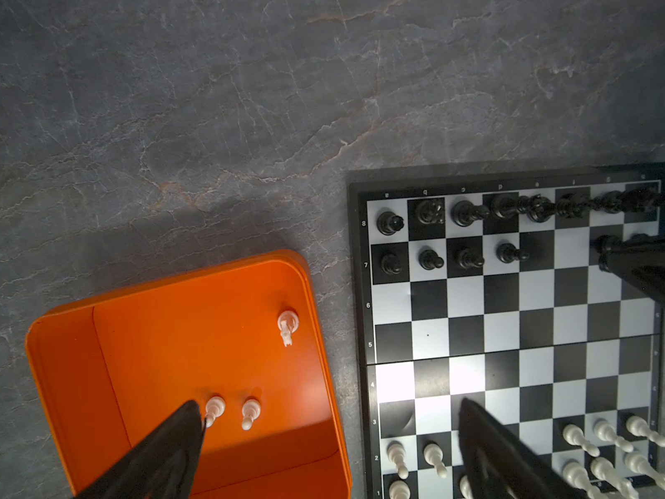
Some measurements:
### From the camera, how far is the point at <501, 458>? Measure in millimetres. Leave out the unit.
70

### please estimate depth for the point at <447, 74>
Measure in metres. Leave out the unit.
0.238

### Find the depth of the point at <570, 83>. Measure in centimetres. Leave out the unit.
24.6

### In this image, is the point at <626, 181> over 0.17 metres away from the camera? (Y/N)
Y

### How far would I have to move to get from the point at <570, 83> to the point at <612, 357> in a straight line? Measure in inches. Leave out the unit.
9.1

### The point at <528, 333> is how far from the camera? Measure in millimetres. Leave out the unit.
243

